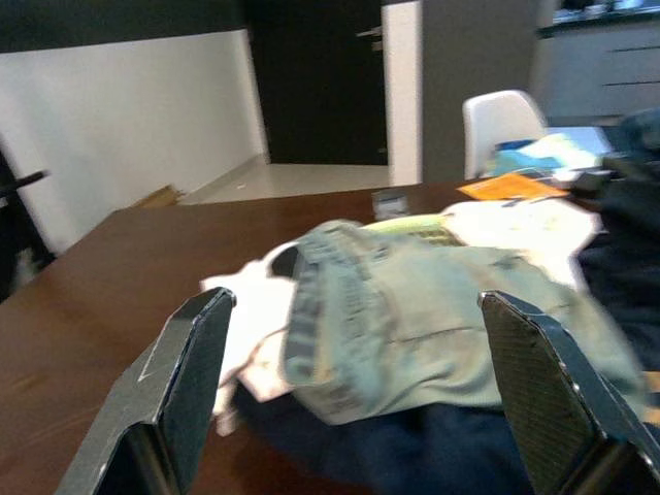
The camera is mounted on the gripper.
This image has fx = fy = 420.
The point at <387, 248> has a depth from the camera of 0.334 m.
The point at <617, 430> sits 0.065 m from the camera.
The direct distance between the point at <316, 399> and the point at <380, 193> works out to 0.591 m.
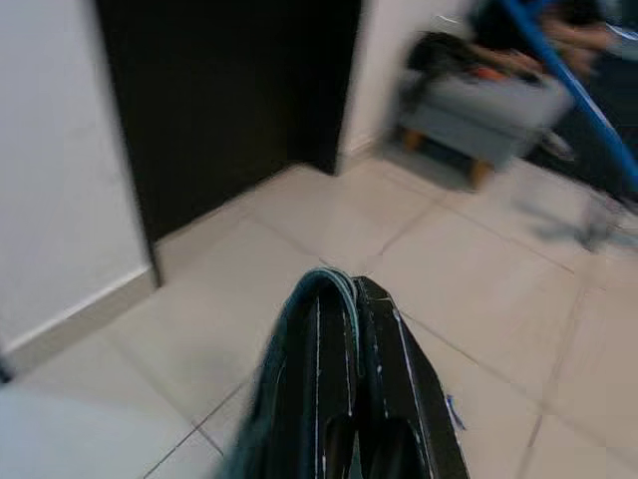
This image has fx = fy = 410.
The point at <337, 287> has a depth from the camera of 0.092 m.
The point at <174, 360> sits 0.949 m from the camera.
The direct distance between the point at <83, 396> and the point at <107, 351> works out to 0.105 m.
